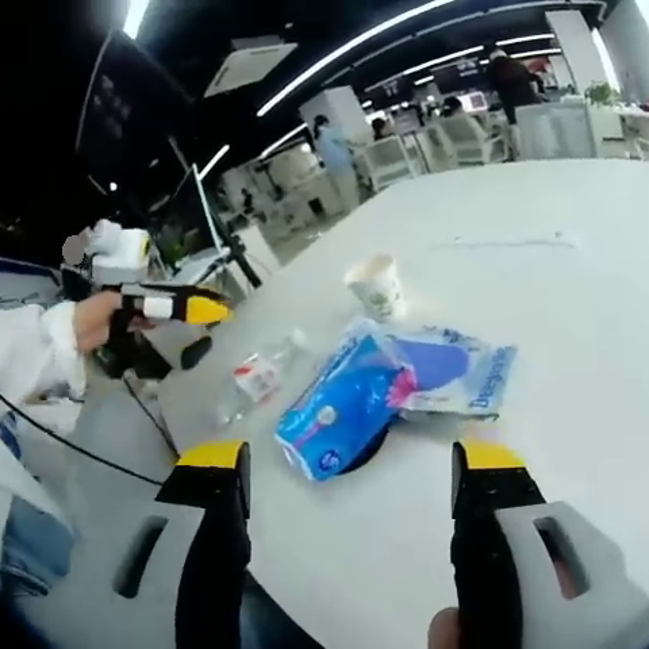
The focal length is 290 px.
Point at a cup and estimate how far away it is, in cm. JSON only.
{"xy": [375, 283], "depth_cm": 36.1}
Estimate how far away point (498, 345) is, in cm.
27.1
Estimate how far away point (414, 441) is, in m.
0.242
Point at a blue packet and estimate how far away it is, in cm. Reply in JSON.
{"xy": [357, 392], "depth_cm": 26.4}
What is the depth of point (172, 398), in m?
0.518
